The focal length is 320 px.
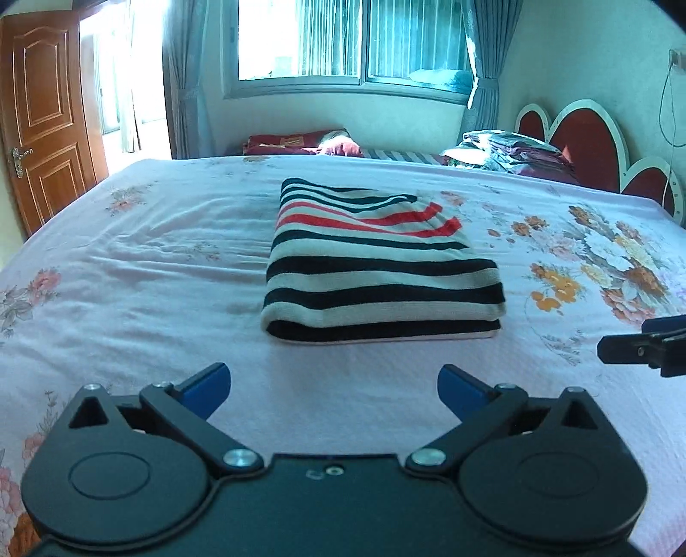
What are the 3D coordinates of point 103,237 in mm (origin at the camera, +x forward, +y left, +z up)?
(374, 343, 79)

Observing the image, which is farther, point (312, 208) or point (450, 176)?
point (450, 176)

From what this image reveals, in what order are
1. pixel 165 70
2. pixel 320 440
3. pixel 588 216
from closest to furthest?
pixel 320 440, pixel 588 216, pixel 165 70

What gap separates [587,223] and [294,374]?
70.5cm

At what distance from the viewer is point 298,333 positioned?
0.839ft

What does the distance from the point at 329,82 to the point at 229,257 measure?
188.2 centimetres

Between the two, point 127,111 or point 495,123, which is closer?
point 495,123

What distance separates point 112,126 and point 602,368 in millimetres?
4614

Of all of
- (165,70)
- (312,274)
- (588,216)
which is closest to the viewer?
(312,274)

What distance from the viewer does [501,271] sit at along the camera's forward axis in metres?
0.372

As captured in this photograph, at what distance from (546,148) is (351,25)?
1.433 meters

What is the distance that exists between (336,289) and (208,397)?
0.163 m

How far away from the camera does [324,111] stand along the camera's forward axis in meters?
1.806

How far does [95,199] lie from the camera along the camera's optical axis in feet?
1.551

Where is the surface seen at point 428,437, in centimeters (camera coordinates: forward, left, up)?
(19.8, -6.4, -10.1)

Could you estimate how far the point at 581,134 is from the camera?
48.14 inches

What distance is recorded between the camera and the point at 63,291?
282mm

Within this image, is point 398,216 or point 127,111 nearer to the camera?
point 398,216

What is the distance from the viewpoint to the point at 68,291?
0.926 feet

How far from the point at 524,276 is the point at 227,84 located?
2.078m

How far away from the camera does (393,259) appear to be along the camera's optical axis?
0.955 feet

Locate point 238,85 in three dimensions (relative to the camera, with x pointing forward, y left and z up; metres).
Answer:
(1.689, 0.633, 1.329)

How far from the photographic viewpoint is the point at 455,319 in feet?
0.875
